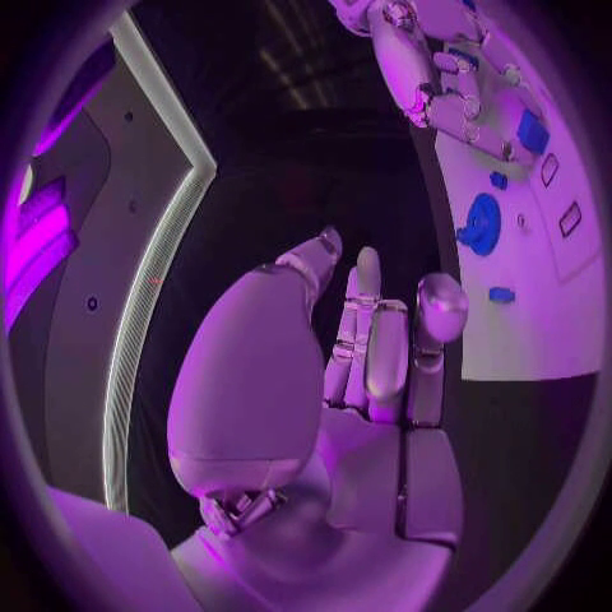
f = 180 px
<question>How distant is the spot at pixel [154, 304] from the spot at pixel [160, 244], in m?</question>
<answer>About 0.403 m apart.</answer>
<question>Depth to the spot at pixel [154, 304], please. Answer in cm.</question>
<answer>It's 102.2 cm away.</answer>
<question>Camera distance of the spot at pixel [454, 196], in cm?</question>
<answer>It's 21.7 cm away.</answer>
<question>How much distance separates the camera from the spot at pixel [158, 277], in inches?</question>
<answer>I'd say 41.7 in.</answer>
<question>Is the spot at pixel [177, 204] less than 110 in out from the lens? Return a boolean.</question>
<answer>True</answer>
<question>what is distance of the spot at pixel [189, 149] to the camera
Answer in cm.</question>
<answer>The depth is 123.3 cm.</answer>
